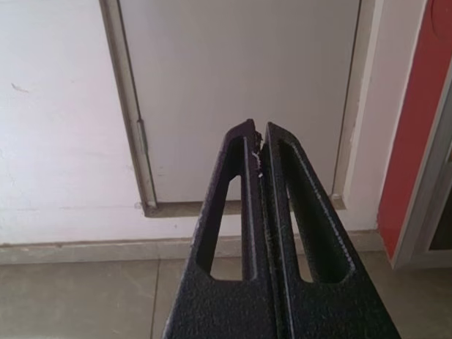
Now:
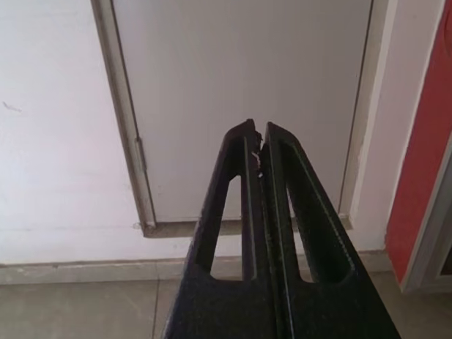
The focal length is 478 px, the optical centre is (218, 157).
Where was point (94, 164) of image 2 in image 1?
[97, 144]
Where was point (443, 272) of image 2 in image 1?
[432, 247]
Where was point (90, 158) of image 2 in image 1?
[94, 138]
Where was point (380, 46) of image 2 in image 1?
[370, 29]
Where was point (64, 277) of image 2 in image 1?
[68, 256]
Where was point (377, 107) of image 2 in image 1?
[368, 88]
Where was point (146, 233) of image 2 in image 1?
[147, 213]
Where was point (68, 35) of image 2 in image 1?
[74, 18]
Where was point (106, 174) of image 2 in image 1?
[109, 154]
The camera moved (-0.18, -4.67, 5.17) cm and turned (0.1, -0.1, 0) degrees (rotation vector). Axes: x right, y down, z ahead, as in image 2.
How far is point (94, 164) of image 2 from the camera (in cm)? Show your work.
Same point in image 1: (97, 144)
Lens distortion: small
With the camera's turn undone = (97, 144) rotated by (-0.1, 0.1, 0) degrees = (98, 145)
Parallax in y = 145 - 164 = -19 px
Pixels from centre = 145 - 157 = -12 px
Depth = (focal length × move down - pixels from centre × move ahead) / parallax = (478 × (-4.67) - (-12) × 5.17) / (-19) = (-2232.26 - (-62.04)) / (-19) = -2170.22 / (-19) = 114.2 cm
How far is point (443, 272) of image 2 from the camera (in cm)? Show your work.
Same point in image 1: (432, 247)
Lens distortion: small
With the camera's turn undone = (432, 247) rotated by (-0.1, 0.1, 0) degrees = (433, 248)
Parallax in y = 248 - 272 = -24 px
Pixels from centre = 248 - 157 = 91 px
Depth = (focal length × move down - pixels from centre × move ahead) / parallax = (478 × (-4.67) - 91 × 5.17) / (-24) = (-2232.26 - 470.47) / (-24) = -2702.73 / (-24) = 112.6 cm
